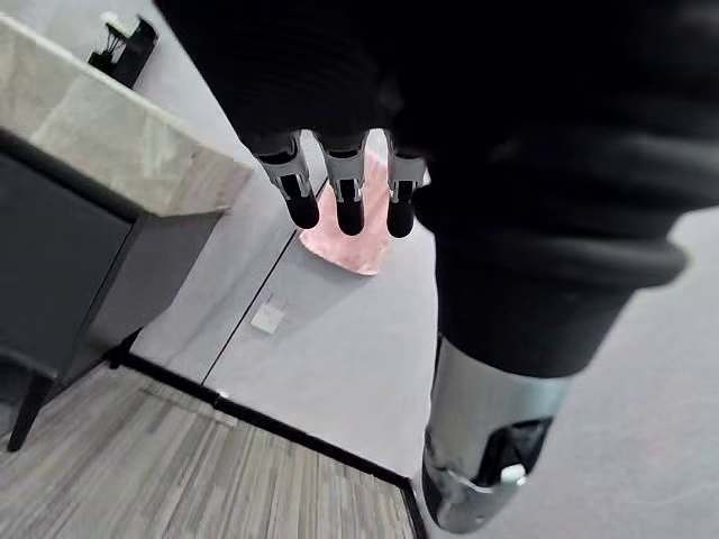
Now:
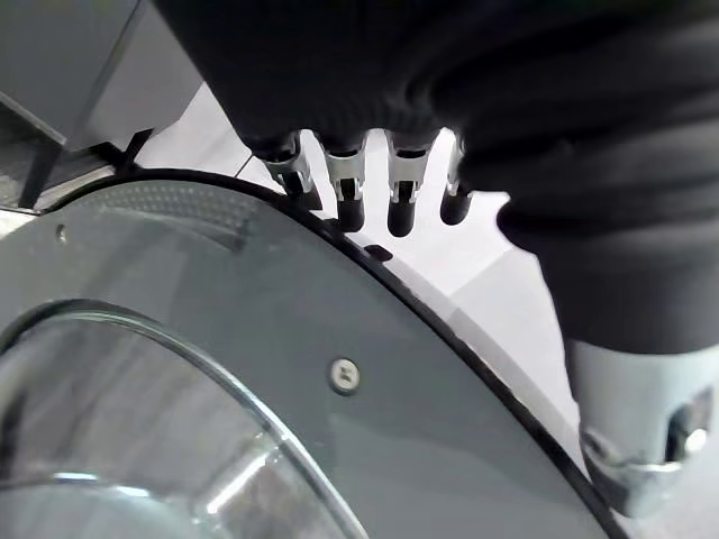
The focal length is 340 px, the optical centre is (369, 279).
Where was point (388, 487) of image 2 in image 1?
out of view
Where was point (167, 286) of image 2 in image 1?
out of view
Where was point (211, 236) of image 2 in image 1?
out of view
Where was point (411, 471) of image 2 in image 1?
out of view
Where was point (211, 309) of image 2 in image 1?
out of view
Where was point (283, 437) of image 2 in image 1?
out of view
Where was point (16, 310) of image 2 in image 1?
out of view
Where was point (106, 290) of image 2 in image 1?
out of view
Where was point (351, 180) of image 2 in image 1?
on the gripper
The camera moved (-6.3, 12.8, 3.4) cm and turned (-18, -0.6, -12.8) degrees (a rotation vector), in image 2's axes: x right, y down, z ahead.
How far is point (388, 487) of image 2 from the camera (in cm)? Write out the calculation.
In image 1: out of view, so can't triangulate
Depth ≈ 6.5 cm
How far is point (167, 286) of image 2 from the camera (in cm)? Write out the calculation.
In image 1: out of view, so can't triangulate
Depth ≈ 8.6 cm
